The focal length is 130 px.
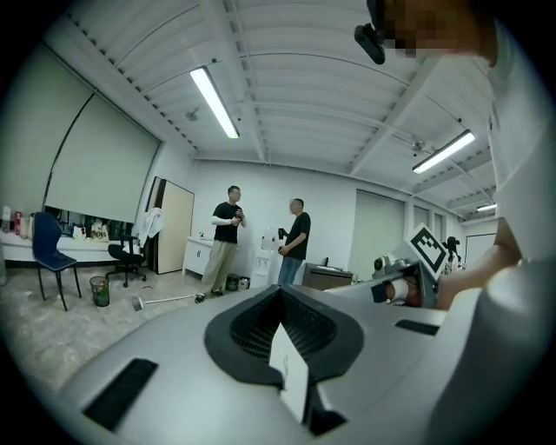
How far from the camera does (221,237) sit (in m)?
1.92

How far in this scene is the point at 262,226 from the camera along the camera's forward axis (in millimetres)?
2845

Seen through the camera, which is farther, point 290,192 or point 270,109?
point 290,192

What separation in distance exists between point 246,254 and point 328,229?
6.149 feet

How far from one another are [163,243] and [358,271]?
168.05 inches

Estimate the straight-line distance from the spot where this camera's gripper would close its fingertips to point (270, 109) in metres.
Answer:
2.36

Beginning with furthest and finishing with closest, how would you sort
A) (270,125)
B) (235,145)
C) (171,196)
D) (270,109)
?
(235,145) → (171,196) → (270,125) → (270,109)

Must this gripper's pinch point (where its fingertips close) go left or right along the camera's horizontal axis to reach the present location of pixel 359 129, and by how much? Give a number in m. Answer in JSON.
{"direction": "right", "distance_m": 1.250}

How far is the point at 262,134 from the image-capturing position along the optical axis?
2259 millimetres

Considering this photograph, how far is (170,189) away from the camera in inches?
91.26

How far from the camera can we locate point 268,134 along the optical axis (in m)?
2.23

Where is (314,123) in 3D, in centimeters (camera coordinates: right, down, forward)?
(55.7, -157.1, 179.0)

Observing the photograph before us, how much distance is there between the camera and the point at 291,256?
179.2cm

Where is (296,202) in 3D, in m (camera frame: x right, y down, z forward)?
(0.273, -0.293, 2.044)

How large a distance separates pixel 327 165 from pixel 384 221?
1999 millimetres

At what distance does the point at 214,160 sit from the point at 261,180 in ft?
5.07

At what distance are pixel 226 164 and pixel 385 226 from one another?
14.313 feet

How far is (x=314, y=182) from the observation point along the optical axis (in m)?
2.88

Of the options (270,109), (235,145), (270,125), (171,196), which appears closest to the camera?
(270,109)

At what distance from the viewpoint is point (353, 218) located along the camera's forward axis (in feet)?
8.94

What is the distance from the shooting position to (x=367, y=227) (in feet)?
9.20

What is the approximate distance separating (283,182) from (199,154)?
2.51m

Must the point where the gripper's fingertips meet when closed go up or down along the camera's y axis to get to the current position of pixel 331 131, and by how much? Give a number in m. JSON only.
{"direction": "up", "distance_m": 1.559}

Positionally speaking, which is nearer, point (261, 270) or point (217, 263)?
point (217, 263)

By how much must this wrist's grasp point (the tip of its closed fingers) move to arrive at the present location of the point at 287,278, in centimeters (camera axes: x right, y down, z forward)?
(11.4, 75.2, 164.9)

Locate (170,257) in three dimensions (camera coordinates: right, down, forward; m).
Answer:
(-2.296, 0.768, 2.262)
